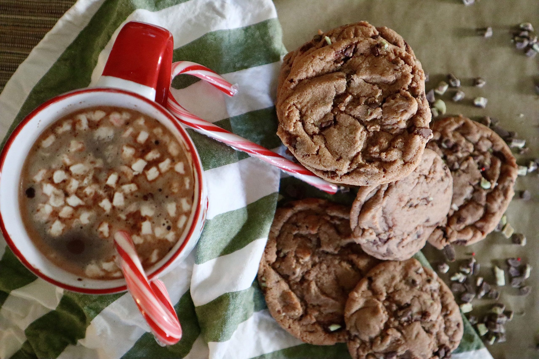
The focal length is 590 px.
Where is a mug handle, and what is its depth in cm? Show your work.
Position in the image: (140, 62)
Edge pixels: (135, 92), (146, 23)
Size in pixels = sqrt((146 - 135)^2 + (92 - 23)^2) = 70 px
True size ≈ 3.3 cm
Depth = focal length * true size / size in pixels = 590 * 3.3 / 70 = 27.8 cm
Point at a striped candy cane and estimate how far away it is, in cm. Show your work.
Position in the image: (230, 135)
Edge pixels: (173, 76), (333, 194)
Size in pixels = sqrt((333 - 173)^2 + (194 - 76)^2) = 199 px
True size ≈ 10.9 cm
Depth = focal length * true size / size in pixels = 590 * 10.9 / 199 = 32.3 cm
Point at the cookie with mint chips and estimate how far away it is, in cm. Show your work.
Position in the image: (354, 105)
Edge pixels: (325, 33), (385, 183)
Size in pixels = sqrt((385 - 325)^2 + (183 - 33)^2) = 162 px
True size ≈ 8.5 cm
Depth = focal length * true size / size in pixels = 590 * 8.5 / 162 = 31.0 cm
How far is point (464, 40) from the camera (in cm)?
39.6
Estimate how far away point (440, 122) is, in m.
0.382
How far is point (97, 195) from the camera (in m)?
0.282
